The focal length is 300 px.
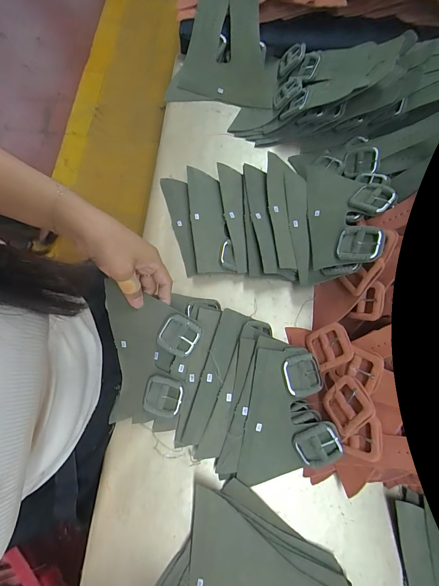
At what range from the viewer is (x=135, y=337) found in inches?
14.07

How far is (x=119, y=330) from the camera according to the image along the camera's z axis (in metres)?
0.35

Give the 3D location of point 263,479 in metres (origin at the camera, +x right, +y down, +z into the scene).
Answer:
(0.050, 0.213, 0.339)

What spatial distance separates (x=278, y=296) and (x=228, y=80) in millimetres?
378

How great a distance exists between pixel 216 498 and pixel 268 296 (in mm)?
250

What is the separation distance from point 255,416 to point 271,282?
0.18 m

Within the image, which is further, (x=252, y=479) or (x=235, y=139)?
(x=235, y=139)

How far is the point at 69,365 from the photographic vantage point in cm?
28.5

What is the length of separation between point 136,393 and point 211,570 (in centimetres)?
19.7

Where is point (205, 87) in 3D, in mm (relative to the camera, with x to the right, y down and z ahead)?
(-24, -345, 497)

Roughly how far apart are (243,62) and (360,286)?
427mm

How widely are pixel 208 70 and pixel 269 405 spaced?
0.53m

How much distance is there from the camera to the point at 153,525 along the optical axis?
1.092 ft

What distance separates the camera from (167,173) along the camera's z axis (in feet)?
1.51

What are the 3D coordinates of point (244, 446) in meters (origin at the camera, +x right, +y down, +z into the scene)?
(0.028, 0.172, 0.333)

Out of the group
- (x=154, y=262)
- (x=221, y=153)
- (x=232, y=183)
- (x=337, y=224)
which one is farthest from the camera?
(x=221, y=153)

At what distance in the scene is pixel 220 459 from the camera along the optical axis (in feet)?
1.11

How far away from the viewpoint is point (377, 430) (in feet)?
0.97

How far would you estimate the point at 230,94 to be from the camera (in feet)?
1.63

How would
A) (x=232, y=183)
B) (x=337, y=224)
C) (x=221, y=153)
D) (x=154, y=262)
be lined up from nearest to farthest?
(x=154, y=262)
(x=337, y=224)
(x=232, y=183)
(x=221, y=153)

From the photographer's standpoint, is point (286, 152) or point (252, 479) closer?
point (252, 479)

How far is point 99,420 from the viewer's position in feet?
1.14

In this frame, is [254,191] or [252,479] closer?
[252,479]
